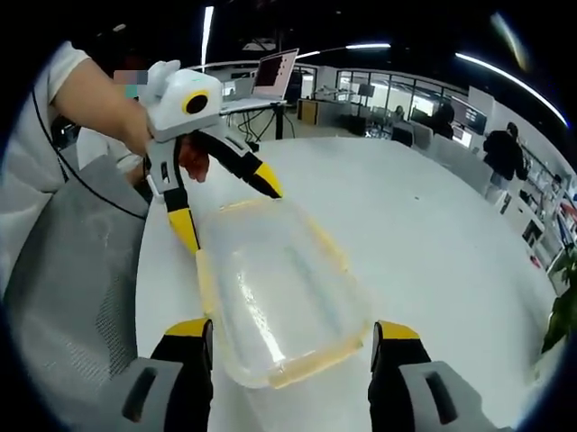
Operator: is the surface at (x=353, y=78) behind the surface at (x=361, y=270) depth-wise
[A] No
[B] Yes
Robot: [B]
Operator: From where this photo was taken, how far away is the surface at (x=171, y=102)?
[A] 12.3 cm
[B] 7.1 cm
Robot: [A]
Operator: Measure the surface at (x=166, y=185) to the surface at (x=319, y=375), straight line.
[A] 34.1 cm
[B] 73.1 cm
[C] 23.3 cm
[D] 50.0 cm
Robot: [C]
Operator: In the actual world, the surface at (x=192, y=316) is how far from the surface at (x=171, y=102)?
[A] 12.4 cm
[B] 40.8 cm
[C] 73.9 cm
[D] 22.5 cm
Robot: [D]
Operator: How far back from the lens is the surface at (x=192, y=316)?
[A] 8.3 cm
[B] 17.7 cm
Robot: [B]
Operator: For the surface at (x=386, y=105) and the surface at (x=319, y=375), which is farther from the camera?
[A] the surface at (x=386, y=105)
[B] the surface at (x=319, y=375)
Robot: [A]
